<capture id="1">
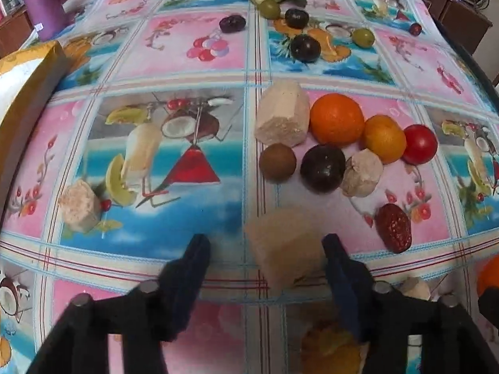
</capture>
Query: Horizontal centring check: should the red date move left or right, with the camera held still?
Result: Left
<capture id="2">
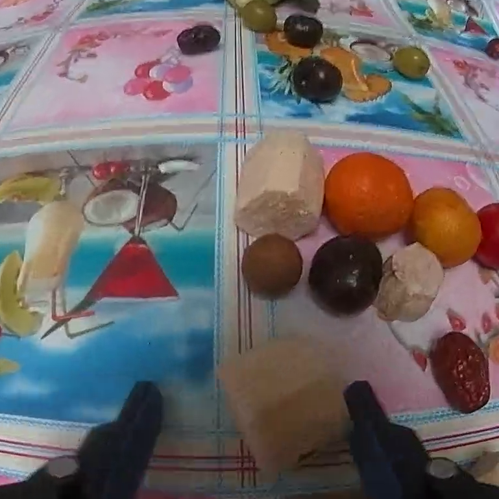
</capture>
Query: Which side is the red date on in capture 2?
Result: Right
